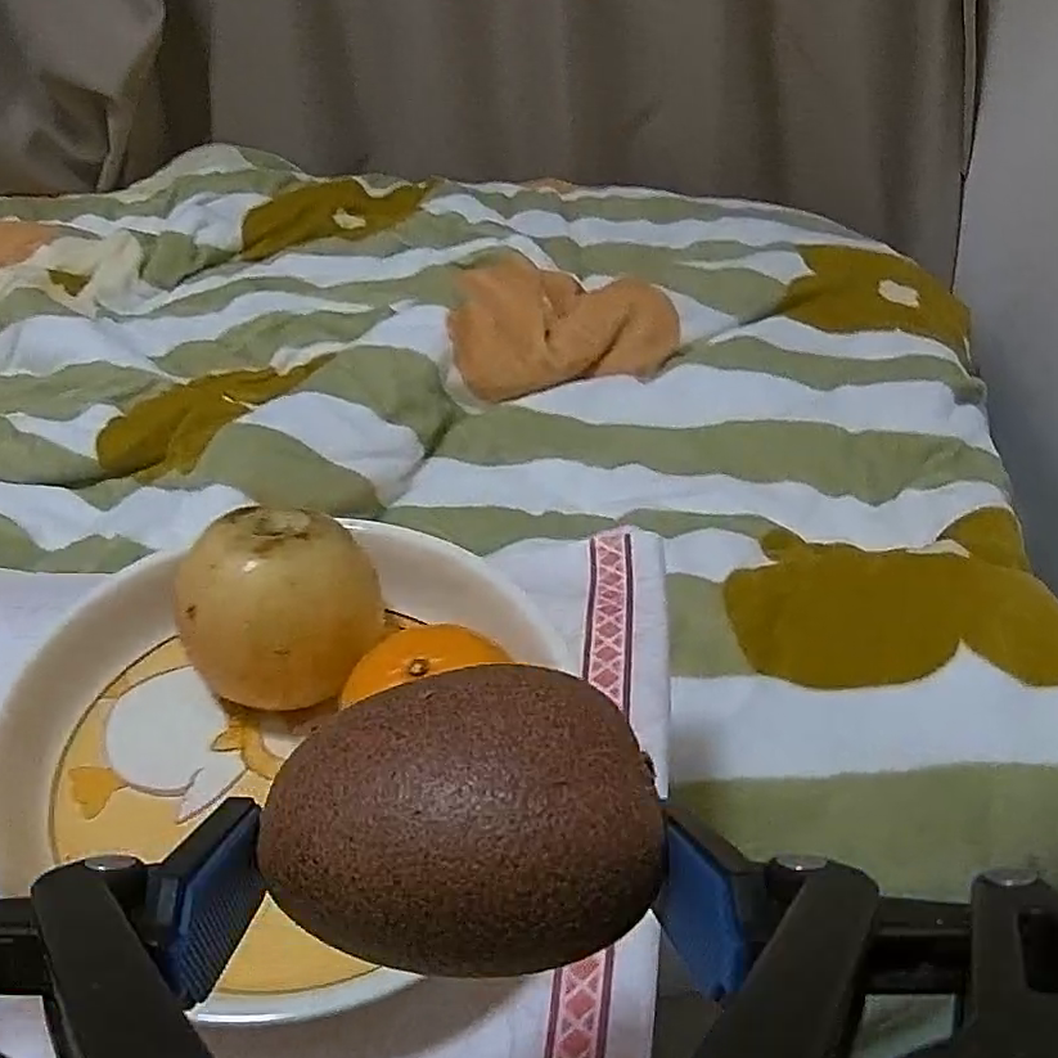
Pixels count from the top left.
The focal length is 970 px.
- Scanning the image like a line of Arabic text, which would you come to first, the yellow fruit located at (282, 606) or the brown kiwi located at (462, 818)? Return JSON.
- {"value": "the brown kiwi"}
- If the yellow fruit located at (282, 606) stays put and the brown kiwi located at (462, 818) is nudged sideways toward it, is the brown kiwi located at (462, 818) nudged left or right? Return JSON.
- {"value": "left"}
